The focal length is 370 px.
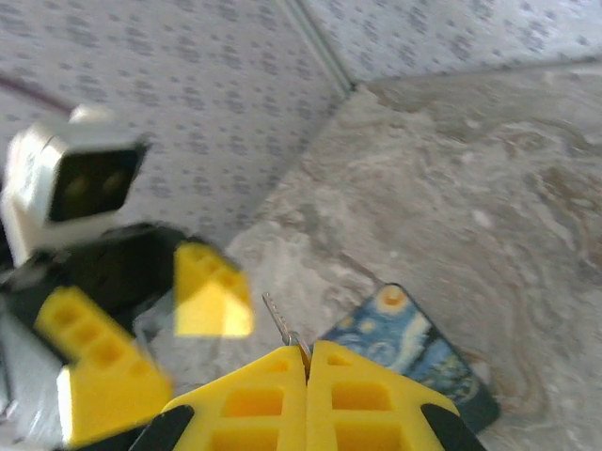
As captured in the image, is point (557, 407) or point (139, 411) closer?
point (139, 411)

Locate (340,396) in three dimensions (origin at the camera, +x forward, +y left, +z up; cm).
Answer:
(7.2, -0.8, -3.3)

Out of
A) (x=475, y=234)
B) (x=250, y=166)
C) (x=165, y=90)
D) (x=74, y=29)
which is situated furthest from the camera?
(x=250, y=166)

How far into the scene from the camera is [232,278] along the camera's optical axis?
8.30 inches

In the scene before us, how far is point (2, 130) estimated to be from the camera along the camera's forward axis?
0.56 m

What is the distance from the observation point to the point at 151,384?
0.14 m

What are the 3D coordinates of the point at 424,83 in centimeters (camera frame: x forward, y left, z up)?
(67.7, -22.7, 26.5)

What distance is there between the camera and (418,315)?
32.6 centimetres

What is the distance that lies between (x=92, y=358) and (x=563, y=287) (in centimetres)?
38.0

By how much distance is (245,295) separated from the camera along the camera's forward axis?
0.20 meters

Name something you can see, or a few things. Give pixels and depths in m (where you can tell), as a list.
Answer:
- small silver key (277, 318)
- blue box (419, 357): 0.304 m

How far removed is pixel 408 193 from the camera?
53.3 centimetres

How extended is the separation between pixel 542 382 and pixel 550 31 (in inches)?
18.25

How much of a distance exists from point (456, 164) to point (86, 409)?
0.50 metres

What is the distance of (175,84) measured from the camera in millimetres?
690

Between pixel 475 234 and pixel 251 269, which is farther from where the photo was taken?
pixel 251 269

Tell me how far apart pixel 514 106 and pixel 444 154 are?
0.11 meters

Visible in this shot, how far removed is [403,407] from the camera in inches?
2.44
